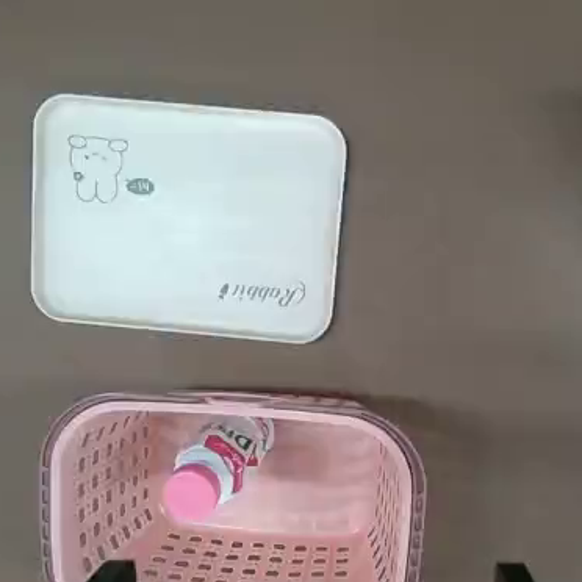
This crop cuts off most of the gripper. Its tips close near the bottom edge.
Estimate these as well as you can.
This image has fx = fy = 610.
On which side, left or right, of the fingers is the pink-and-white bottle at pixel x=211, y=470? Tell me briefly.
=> Left for the pink-and-white bottle at pixel x=211, y=470.
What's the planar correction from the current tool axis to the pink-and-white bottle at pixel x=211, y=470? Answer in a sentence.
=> Move the gripper 0.100 m left and 0.058 m down.
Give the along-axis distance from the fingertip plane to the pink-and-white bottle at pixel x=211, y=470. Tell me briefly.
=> Roughly 0.289 m ahead of the tips.
